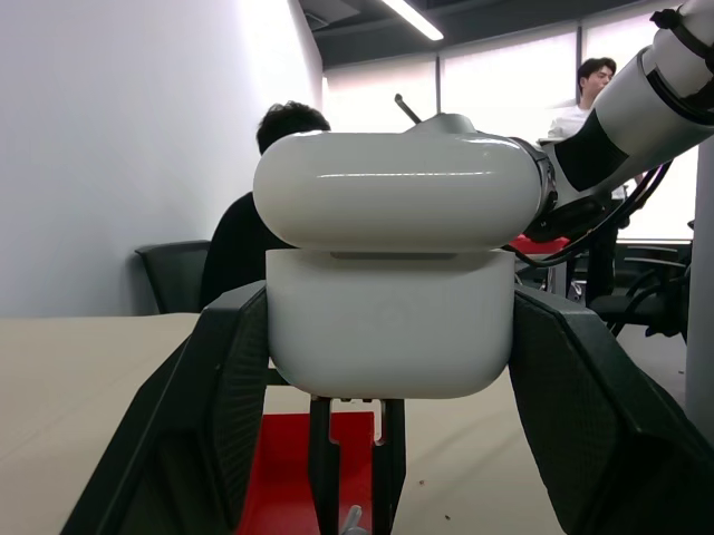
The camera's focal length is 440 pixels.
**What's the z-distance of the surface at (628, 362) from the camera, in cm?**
6.3 cm.

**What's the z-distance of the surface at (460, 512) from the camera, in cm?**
24.7 cm.

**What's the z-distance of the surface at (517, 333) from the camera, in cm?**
9.0 cm.

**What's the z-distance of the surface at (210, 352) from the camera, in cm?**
6.8 cm.

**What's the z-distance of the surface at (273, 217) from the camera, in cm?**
7.9 cm.

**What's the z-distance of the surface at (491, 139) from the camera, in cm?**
7.9 cm.

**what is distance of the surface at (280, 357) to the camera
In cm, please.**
8.9 cm.

